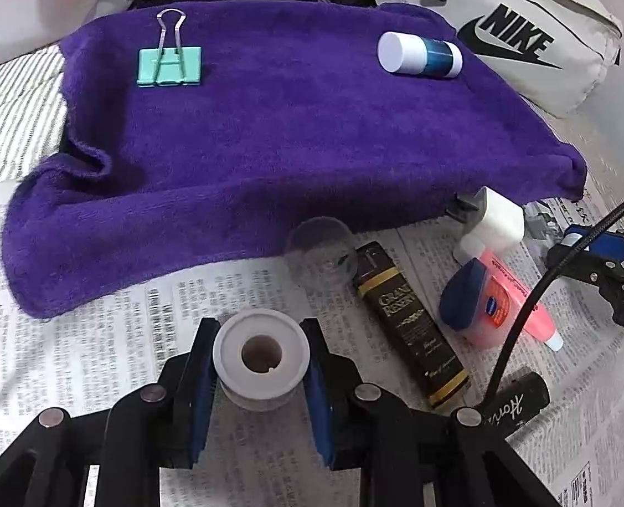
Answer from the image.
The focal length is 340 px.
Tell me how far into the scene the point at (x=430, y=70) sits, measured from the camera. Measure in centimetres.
Around 24.9 cm

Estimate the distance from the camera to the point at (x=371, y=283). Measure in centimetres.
Around 14.2 cm

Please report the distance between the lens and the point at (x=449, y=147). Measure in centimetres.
Around 21.4 cm

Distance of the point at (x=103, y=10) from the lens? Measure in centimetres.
Around 22.7 cm

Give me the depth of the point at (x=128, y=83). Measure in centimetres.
Around 17.8 cm

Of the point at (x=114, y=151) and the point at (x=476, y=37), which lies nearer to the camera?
The point at (x=114, y=151)

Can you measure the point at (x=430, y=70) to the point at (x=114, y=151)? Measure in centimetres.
Around 25.1 cm

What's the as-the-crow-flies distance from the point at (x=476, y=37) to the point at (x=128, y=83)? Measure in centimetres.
Around 34.8 cm

